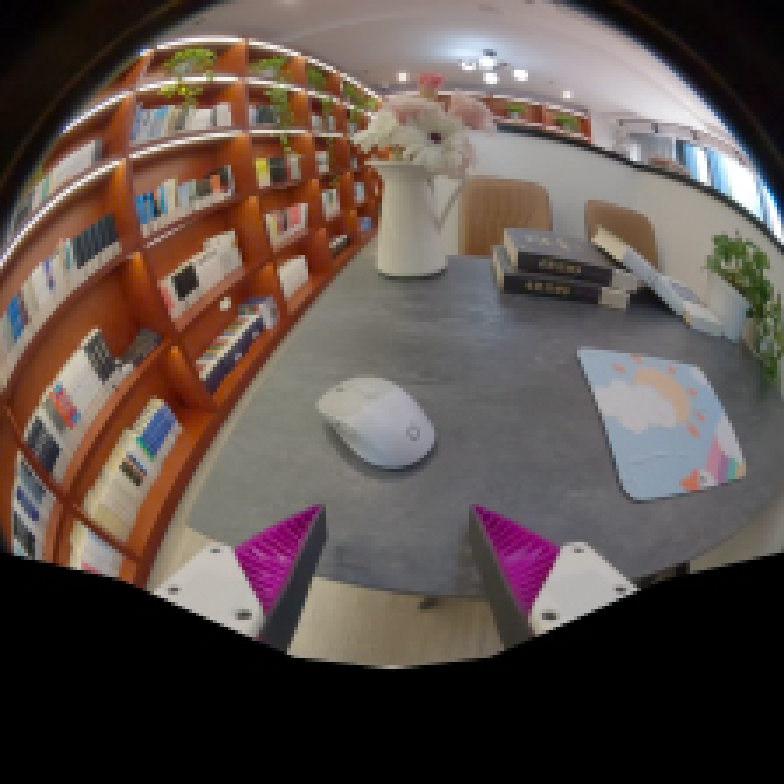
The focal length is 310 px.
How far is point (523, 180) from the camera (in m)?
0.99
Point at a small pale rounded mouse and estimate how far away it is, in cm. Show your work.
Position in the image: (376, 421)
Opposite edges: (349, 447), (407, 396)
Span in the image = sqrt((407 - 349)^2 + (447 - 396)^2) = 77 px
True span: about 6.0 cm
Distance from the camera = focal length * true span / span in the image = 310 * 6.0 / 77 = 24.2 cm
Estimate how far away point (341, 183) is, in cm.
250.2
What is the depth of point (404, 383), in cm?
30.5
